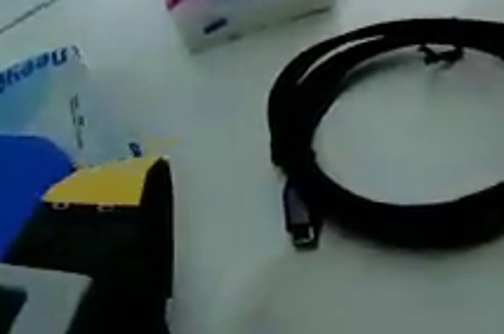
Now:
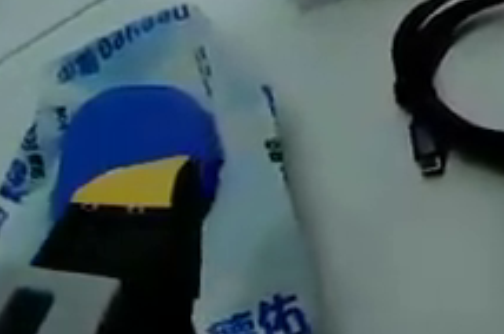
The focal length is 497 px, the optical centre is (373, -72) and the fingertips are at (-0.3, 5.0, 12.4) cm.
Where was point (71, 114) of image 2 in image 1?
out of view
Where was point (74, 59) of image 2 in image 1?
out of view
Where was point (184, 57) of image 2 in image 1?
[59, 105]
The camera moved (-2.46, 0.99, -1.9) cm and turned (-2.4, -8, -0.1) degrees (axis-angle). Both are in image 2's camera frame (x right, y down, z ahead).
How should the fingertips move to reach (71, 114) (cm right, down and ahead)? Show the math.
Match in image 1: out of view, so can't triangulate
Depth ≈ 20.0 cm
Right of the camera ≈ -14.9 cm
Down from the camera ≈ 9.2 cm
From the fingertips = (right, down, depth) − fingertips = (-14.9, 9.2, 20.0) − (-0.3, 5.0, 12.4) = (-14.6, 4.2, 7.6) cm
Between the fingers? no
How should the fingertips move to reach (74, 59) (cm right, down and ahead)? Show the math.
Match in image 1: out of view, so can't triangulate
Depth ≈ 23.7 cm
Right of the camera ≈ -16.9 cm
Down from the camera ≈ 7.5 cm
From the fingertips = (right, down, depth) − fingertips = (-16.9, 7.5, 23.7) − (-0.3, 5.0, 12.4) = (-16.6, 2.5, 11.3) cm
Between the fingers? no
